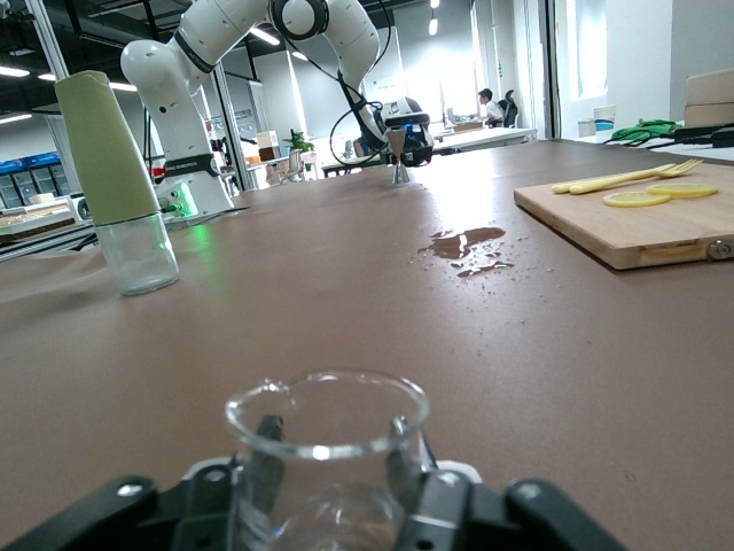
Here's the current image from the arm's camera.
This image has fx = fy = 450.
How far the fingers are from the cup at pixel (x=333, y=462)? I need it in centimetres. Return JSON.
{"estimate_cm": 3.4}

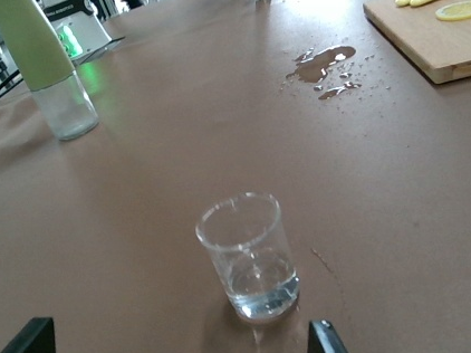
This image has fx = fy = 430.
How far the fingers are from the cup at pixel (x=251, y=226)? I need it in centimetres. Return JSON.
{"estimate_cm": 11.3}

